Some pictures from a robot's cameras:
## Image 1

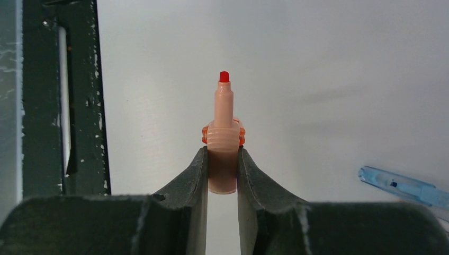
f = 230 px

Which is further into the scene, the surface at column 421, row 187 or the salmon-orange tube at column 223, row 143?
the surface at column 421, row 187
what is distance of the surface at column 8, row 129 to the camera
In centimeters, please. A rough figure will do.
approx. 33 centimetres
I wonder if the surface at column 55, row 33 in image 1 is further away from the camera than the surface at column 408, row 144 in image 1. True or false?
true
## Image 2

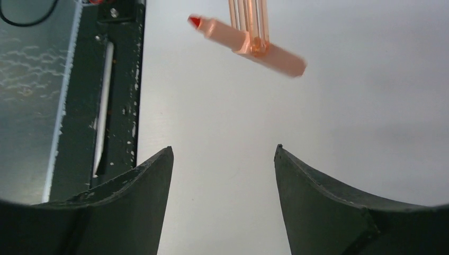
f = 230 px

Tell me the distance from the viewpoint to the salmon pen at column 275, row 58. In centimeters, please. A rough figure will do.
approx. 13 centimetres
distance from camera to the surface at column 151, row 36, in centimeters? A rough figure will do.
approx. 41 centimetres
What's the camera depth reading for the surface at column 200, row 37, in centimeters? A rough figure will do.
approx. 40 centimetres
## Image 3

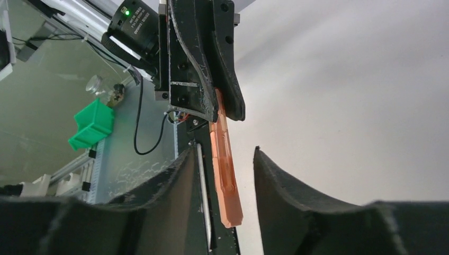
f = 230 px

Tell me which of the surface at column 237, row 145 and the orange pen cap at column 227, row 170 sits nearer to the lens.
the orange pen cap at column 227, row 170
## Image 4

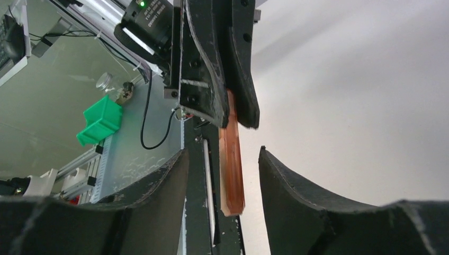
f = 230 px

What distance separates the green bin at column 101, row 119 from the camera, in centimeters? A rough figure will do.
approx. 76 centimetres
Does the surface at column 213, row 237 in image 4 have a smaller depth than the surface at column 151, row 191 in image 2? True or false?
false
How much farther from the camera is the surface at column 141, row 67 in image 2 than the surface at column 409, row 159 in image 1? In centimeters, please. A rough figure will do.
11 centimetres
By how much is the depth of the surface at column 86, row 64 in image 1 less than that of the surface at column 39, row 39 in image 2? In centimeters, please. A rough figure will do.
7 centimetres
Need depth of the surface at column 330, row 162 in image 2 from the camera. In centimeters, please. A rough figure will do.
approx. 32 centimetres
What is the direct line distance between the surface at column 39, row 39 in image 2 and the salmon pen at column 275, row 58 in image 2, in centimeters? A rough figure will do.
approx. 48 centimetres
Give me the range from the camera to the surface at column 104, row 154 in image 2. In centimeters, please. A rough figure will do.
approx. 34 centimetres
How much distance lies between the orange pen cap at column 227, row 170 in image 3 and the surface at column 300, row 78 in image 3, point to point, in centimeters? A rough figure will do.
approx. 37 centimetres
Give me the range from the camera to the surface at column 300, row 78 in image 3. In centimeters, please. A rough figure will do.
approx. 47 centimetres
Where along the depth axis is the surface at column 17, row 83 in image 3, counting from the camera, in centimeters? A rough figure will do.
approx. 128 centimetres
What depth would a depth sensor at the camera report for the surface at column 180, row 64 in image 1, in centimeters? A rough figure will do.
approx. 33 centimetres
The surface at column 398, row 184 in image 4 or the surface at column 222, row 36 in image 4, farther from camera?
the surface at column 398, row 184 in image 4
